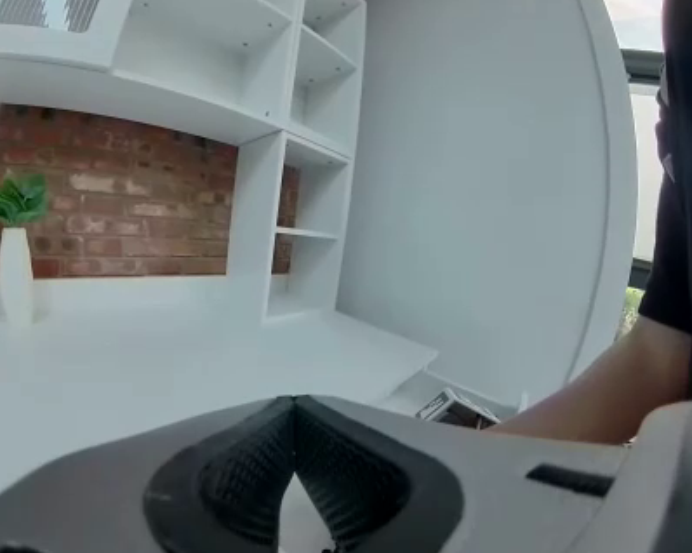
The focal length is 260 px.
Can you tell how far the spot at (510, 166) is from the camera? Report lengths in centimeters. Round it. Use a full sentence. The distance between the lens and the spot at (510, 166) is 87 centimeters.
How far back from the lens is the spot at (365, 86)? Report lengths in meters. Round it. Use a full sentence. From where the picture was taken, the spot at (365, 86) is about 1.15 meters away.
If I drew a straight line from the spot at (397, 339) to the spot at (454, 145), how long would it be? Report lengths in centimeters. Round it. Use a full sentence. The 3D distance between the spot at (397, 339) and the spot at (454, 145) comes to 78 centimeters.
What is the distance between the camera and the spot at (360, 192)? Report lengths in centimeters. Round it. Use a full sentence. Looking through the camera, the spot at (360, 192) is about 122 centimeters away.
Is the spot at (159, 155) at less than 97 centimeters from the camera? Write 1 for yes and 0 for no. 1
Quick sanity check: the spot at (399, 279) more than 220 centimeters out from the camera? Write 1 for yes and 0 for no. 0
